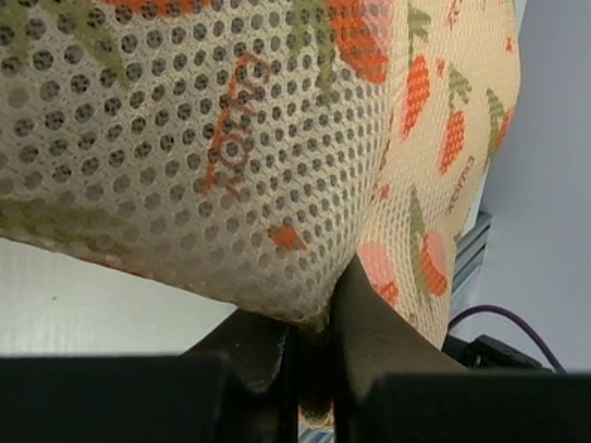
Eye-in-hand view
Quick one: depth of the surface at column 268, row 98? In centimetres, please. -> about 8.9 cm
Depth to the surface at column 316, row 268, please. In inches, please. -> about 3.9 in
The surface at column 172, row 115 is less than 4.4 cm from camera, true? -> no
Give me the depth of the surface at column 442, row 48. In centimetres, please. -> about 15.4 cm
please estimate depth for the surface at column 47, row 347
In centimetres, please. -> about 20.8 cm
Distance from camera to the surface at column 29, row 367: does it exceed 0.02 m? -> yes
